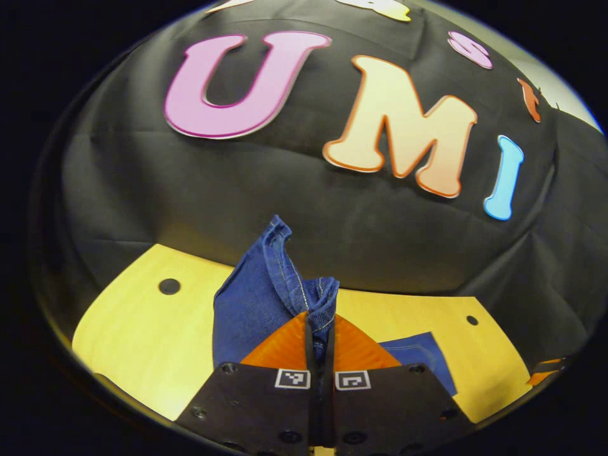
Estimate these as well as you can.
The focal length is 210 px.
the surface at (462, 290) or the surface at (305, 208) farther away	surface at (462, 290)
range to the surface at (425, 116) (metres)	0.30
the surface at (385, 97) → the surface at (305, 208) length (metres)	0.30
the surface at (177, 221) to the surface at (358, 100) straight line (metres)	0.50
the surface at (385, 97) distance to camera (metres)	0.29
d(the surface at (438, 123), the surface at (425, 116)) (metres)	0.04
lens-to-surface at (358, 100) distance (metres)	0.30
